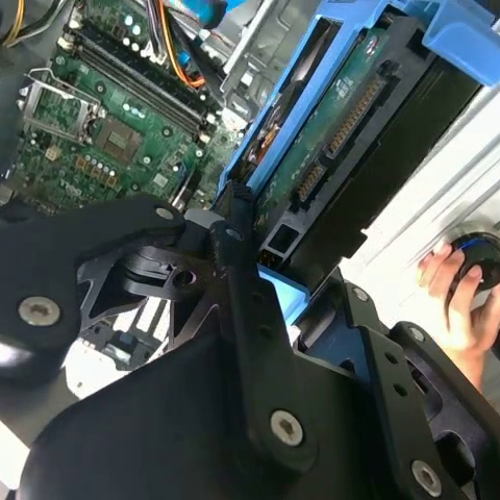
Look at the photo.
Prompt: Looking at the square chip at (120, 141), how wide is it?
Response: 4.0 cm.

